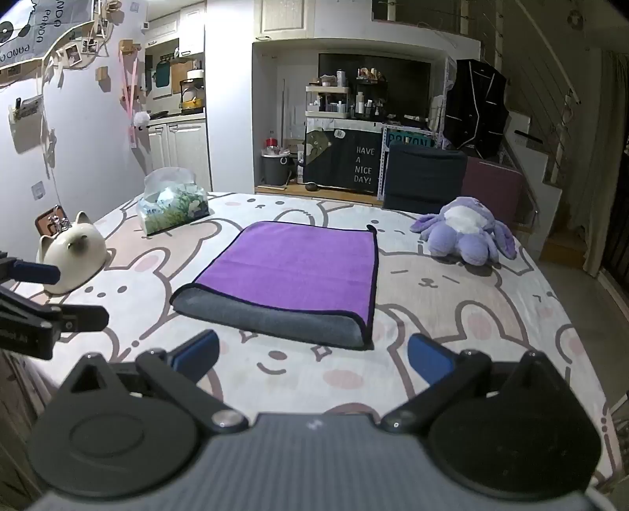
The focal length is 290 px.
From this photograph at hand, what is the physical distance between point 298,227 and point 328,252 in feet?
0.401

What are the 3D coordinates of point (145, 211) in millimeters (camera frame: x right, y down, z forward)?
(-391, -129, 590)

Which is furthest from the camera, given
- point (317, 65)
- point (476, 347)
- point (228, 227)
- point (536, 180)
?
point (317, 65)

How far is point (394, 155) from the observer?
47.61 inches

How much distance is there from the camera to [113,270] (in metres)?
0.495

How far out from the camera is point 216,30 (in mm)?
1661

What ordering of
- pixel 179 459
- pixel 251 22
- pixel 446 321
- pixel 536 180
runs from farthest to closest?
1. pixel 536 180
2. pixel 251 22
3. pixel 446 321
4. pixel 179 459

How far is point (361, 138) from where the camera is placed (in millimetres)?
2052

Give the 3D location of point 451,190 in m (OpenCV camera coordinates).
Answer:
(0.655, -0.366, 1.258)

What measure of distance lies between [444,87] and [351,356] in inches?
80.60

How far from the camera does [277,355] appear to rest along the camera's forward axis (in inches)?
14.12

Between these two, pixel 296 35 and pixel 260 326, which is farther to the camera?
pixel 296 35

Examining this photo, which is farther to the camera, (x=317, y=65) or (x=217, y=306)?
(x=317, y=65)

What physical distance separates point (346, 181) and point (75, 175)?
1.903 metres

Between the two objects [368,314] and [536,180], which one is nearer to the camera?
[368,314]

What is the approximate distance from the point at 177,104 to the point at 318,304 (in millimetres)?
3045

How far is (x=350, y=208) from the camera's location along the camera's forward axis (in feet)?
2.516

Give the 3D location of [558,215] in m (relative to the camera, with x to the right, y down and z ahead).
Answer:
(2.308, -0.482, 2.019)

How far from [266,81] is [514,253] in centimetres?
232.3

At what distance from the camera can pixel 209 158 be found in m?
2.330

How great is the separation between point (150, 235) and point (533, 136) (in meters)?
2.437

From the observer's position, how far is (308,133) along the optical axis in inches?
84.48

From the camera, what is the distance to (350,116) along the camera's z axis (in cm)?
204.6
